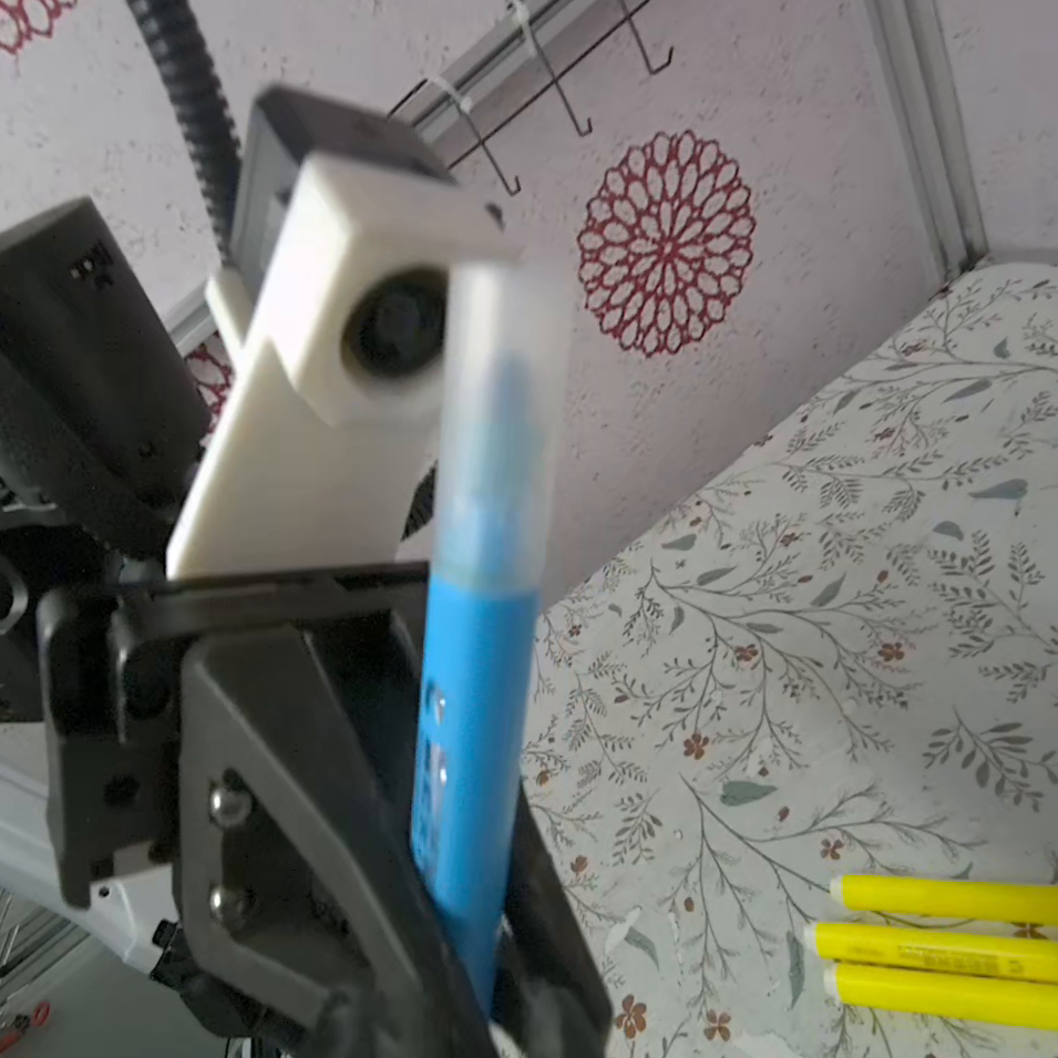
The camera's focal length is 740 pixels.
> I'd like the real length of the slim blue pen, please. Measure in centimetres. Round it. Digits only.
9
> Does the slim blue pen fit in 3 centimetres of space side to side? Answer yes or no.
Yes
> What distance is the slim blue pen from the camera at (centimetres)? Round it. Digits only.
9
